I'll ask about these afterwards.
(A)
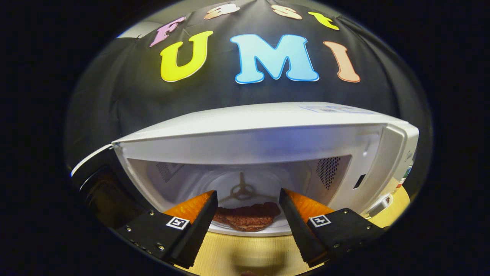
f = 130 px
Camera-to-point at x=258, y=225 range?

6.1 inches

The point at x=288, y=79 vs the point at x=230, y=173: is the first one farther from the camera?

yep

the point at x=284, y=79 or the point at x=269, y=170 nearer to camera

the point at x=269, y=170

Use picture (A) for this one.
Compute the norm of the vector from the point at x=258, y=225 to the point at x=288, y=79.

21.0 inches

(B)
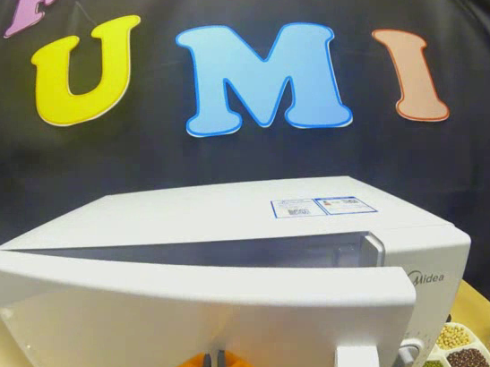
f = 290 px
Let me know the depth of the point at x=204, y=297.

4.6 inches

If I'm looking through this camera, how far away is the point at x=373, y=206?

8.7 inches

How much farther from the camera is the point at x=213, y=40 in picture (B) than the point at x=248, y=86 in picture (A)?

5.5 inches

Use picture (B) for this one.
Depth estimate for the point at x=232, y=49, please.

23.2 inches

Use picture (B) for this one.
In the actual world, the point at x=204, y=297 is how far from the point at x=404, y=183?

24.2 inches

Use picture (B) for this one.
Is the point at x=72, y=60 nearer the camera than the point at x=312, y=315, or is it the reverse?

the point at x=312, y=315

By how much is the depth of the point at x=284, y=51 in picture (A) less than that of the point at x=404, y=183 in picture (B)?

8.9 inches

